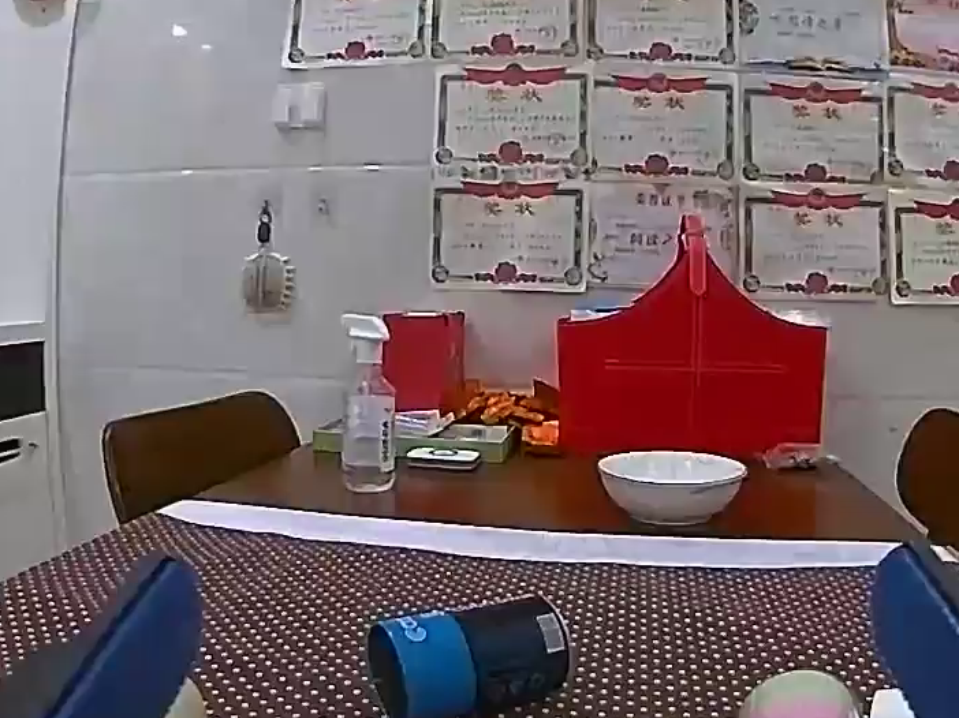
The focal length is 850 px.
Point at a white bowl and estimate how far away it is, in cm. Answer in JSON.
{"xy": [671, 489], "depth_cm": 87.8}
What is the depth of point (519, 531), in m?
0.844
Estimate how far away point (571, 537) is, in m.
0.823
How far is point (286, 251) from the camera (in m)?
1.544
